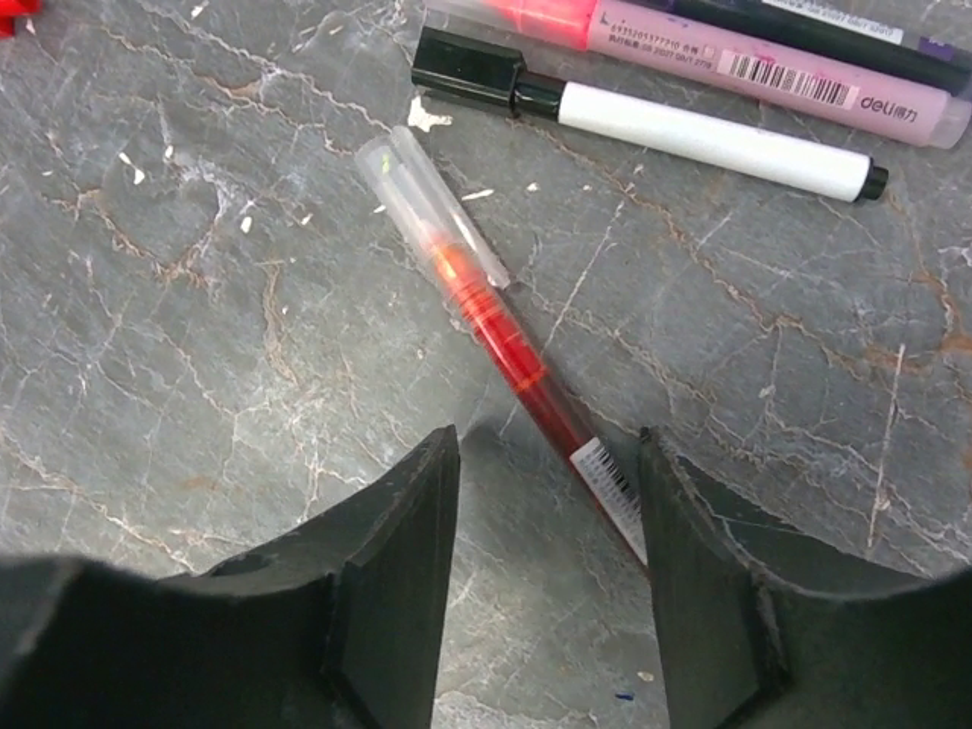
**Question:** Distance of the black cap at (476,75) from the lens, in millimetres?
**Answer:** 140 millimetres.

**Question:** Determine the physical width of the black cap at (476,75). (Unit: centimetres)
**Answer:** 1.3 centimetres.

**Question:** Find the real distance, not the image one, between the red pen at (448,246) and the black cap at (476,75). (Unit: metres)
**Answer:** 0.037 metres.

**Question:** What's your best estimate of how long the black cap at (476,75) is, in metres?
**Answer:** 0.033 metres.

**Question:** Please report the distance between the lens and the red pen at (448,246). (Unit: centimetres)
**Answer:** 15.0 centimetres.

